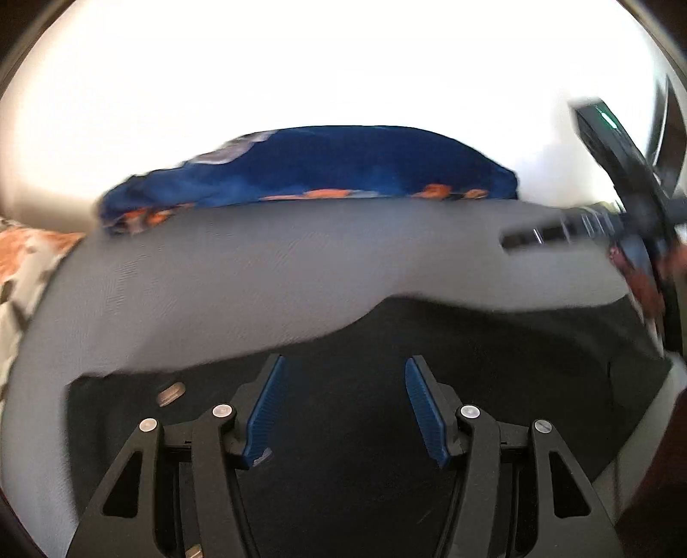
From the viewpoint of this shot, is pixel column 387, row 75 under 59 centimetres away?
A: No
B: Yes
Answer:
B
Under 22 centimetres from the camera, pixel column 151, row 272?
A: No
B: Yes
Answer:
A
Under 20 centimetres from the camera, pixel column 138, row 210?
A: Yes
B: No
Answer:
B
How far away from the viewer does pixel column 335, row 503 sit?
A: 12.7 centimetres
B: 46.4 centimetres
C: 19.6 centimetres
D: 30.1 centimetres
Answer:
A
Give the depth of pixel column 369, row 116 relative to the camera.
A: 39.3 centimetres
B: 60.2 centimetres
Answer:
A
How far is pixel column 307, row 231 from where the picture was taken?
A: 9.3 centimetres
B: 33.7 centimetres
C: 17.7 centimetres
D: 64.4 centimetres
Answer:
B
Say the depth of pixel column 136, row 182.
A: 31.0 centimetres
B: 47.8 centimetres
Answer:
A
